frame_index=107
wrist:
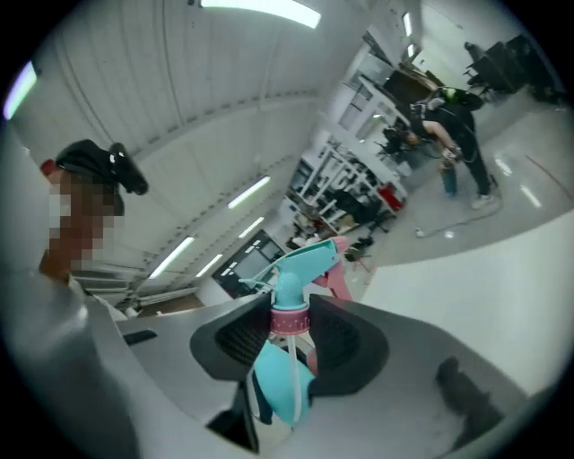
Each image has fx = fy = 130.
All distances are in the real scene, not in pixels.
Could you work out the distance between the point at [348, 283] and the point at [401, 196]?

215 cm

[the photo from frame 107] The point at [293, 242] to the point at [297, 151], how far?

309 cm

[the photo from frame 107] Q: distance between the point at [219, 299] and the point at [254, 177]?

514 cm

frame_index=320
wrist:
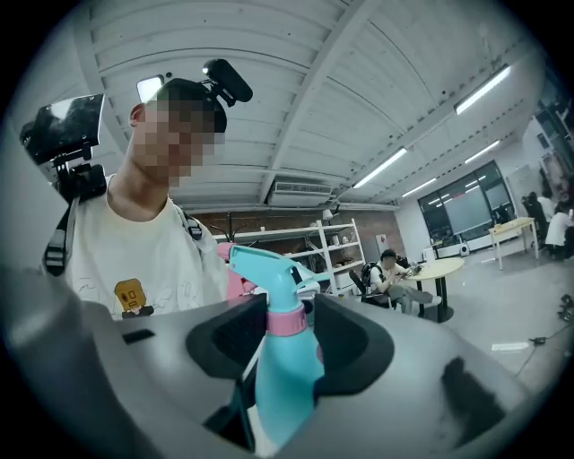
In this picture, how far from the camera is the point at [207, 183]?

229 cm

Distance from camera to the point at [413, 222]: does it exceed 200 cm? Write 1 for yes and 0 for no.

1

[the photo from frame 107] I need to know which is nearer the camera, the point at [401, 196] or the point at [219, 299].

the point at [401, 196]

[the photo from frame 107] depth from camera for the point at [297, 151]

403 cm

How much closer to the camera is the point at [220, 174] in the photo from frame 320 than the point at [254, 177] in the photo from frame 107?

139 cm

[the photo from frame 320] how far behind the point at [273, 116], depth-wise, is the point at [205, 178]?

80 cm

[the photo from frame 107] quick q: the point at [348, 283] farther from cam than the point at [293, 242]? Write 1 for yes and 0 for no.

0

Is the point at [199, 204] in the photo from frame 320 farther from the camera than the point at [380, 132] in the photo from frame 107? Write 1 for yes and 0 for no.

0

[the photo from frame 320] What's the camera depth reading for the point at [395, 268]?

178 cm

